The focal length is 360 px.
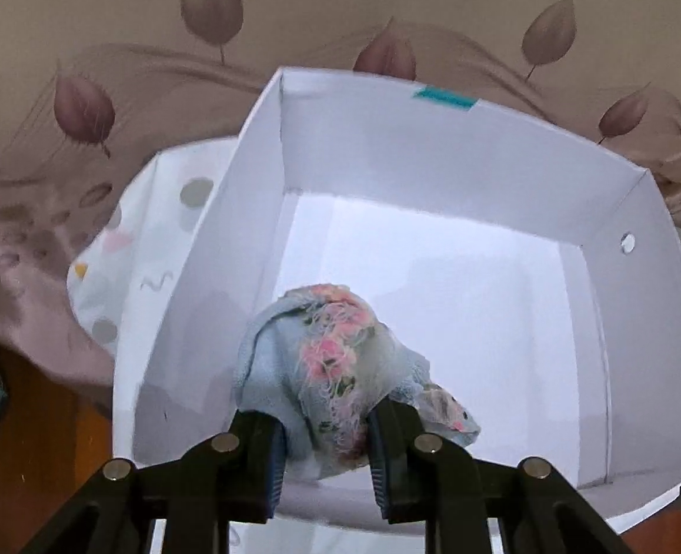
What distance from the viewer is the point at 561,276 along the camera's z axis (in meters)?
0.27

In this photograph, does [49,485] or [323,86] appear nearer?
[323,86]

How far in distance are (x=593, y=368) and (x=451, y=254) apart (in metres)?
0.15

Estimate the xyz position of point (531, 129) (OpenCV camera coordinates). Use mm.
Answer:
(123, -94, 195)

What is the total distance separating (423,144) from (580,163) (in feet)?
0.38

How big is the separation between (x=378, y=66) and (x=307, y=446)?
0.979ft

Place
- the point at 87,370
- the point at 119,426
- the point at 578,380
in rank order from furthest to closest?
1. the point at 87,370
2. the point at 578,380
3. the point at 119,426

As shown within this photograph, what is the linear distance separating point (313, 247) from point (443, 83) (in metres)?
0.20

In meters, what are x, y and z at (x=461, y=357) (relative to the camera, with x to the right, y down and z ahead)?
(0.082, 0.055, 0.233)

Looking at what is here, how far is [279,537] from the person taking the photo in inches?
6.56

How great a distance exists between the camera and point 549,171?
220 millimetres

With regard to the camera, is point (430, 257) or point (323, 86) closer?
point (323, 86)

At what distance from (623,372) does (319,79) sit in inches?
12.00

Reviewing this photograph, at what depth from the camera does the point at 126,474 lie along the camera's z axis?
0.206 feet

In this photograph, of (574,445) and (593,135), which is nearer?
(574,445)

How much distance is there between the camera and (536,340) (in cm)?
24.2

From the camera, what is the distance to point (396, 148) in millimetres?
235

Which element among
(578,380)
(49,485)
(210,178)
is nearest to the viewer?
(578,380)

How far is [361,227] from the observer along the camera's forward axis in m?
0.27

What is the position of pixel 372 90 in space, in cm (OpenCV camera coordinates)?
(2.0, -11.3, 20.0)

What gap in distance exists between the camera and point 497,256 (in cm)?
27.0

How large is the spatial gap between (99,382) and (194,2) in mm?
480

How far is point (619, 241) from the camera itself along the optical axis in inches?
8.93
